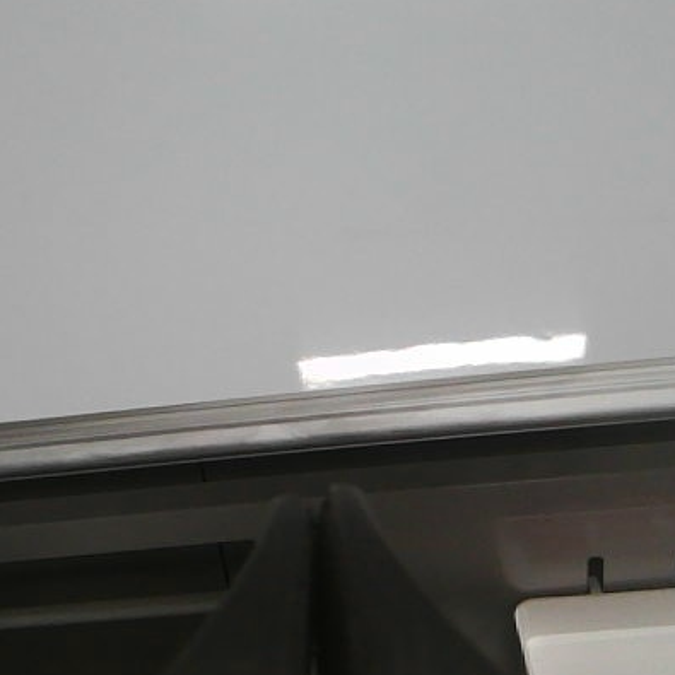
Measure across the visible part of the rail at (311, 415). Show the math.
Real size ≈ 1.9 cm
Edge pixels: (310, 393), (314, 446)
Apparent size = √((314 − 310)² + (446 − 393)²) = 53 px
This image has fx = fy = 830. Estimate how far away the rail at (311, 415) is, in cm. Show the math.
Depth = focal length × real size / apparent size = 830 × 1.9 / 53 = 29.8 cm
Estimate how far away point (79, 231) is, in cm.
32.2
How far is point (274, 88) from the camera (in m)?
0.32
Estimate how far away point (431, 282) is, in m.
0.31
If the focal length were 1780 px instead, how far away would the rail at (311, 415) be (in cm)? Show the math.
Depth = focal length × real size / apparent size = 1780 × 1.9 / 53 = 63.8 cm
